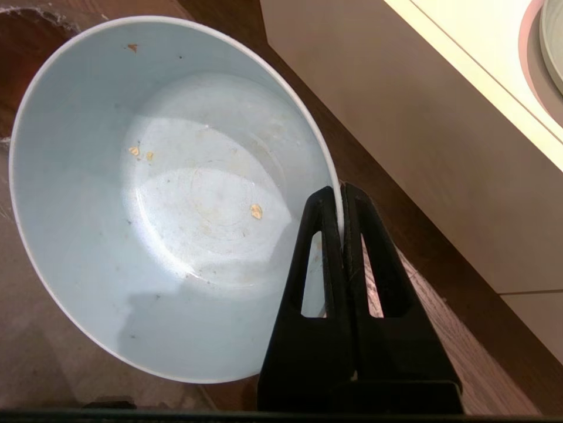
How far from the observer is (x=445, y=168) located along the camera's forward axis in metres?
0.457

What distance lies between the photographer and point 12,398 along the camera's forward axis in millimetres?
701

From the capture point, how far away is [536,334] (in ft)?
1.745

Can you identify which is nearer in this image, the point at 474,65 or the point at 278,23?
the point at 474,65

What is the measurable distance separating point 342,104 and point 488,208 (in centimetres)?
28.2

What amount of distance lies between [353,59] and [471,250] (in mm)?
326

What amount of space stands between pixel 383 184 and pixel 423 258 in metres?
0.166

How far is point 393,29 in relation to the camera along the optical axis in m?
0.370

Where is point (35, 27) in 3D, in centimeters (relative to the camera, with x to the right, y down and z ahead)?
(-34.4, -25.8, 54.8)

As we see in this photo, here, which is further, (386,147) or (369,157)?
(369,157)

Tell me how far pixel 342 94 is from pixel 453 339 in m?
0.473

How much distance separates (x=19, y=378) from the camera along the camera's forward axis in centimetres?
70.8

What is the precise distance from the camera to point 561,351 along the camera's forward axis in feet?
1.649

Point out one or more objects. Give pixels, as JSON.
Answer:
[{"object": "dish", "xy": [165, 200]}]

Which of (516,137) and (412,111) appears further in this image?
(412,111)

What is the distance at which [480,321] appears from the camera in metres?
0.662

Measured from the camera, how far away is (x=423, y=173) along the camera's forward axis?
518mm

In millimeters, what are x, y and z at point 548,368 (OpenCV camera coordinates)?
(473, 277, 627)
